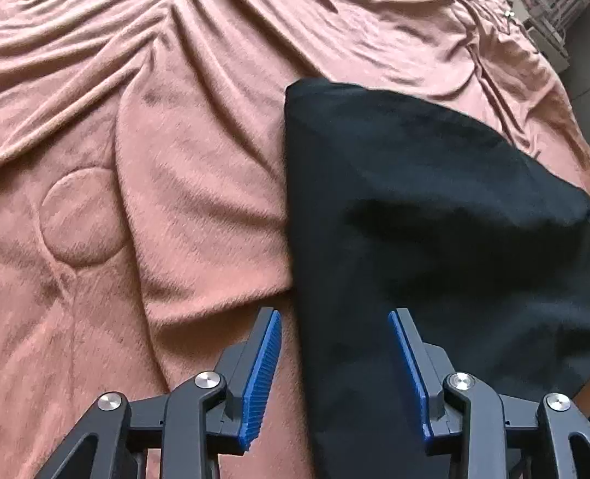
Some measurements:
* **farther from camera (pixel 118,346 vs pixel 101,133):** pixel 101,133
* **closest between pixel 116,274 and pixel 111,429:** pixel 111,429
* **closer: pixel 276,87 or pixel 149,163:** pixel 149,163
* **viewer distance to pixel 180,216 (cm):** 16.7
